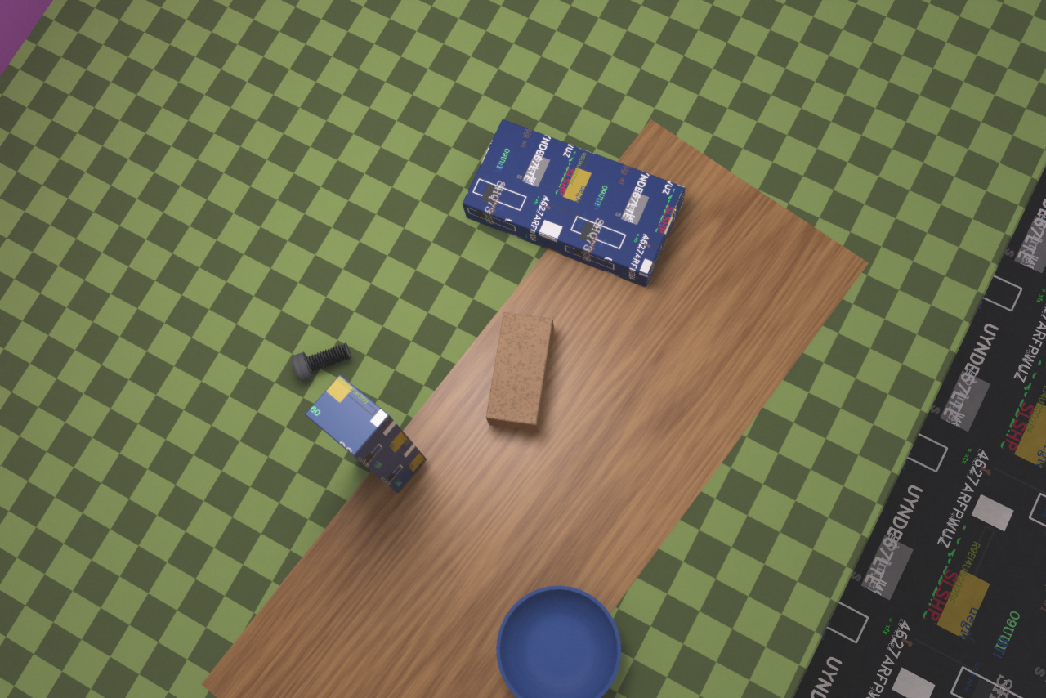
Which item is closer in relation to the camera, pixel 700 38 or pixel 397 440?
pixel 397 440

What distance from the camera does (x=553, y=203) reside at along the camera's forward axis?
1.077m

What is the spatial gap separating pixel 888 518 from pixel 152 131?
3.551 ft

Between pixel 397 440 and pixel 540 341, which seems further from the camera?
pixel 540 341

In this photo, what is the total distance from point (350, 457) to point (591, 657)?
272 millimetres

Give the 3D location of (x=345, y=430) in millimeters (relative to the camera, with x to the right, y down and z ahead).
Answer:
(-130, 59, 878)

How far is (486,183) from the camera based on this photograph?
3.564ft

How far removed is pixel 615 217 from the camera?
3.509 ft

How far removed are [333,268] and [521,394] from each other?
0.222m

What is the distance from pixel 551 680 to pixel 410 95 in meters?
0.558

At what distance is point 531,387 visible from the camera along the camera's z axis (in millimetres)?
1039

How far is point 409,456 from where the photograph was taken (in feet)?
3.299

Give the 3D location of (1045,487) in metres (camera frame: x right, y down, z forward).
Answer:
(0.715, 0.189, 1.647)

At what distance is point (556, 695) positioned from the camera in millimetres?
994

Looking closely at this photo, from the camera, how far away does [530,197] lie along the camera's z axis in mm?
1080

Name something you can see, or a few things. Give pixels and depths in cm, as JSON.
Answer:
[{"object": "box", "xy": [367, 433], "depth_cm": 87.6}, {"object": "bowl", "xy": [558, 646], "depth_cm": 100.9}]

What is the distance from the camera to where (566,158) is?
108.7cm
